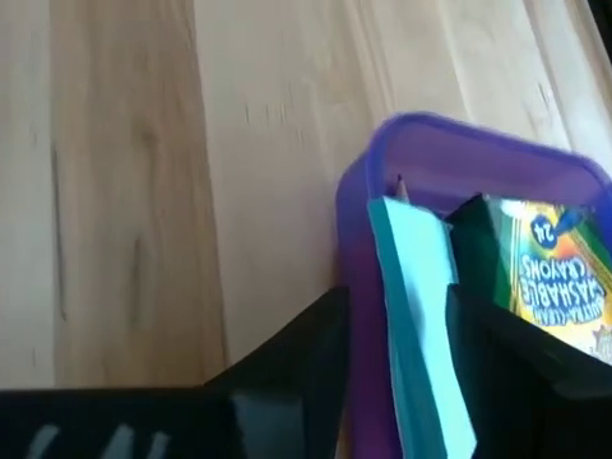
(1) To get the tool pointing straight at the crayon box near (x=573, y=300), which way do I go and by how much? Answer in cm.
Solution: The offset is 7 cm to the right and 3 cm down.
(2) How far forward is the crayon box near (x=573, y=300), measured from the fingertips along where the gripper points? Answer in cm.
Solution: Looks like 5 cm.
